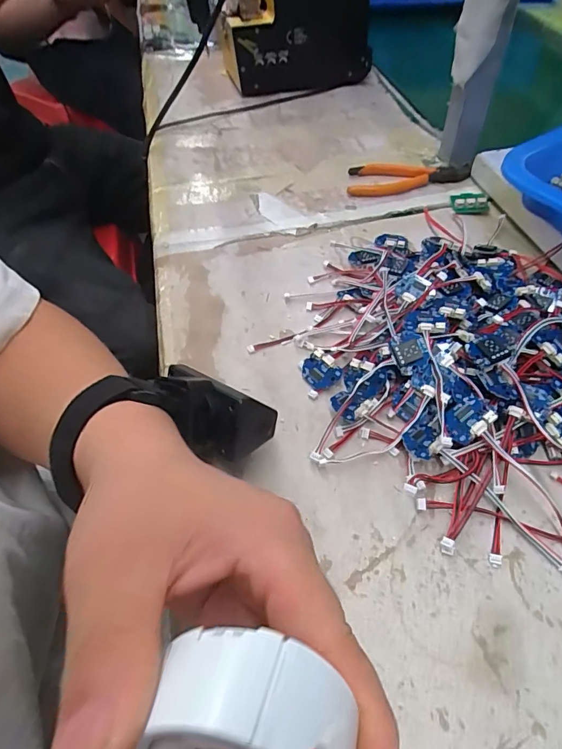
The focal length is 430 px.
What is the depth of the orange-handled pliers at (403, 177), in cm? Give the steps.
Edge pixels: (348, 173), (470, 173)
True size across the line of sight: about 12.8 cm
Apparent size = 470 - 348 = 122 px
Depth = focal length * true size / apparent size = 430 * 12.8 / 122 = 45.1 cm
